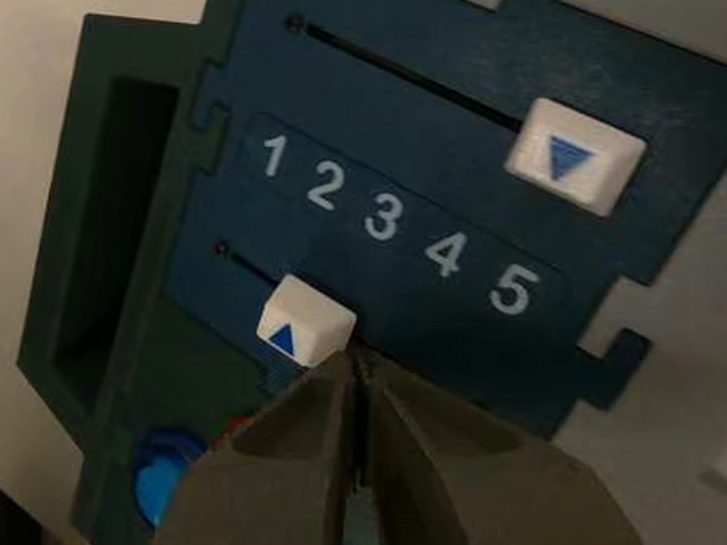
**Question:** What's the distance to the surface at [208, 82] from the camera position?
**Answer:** 15.4 cm.

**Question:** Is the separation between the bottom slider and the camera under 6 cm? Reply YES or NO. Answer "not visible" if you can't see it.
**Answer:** NO.

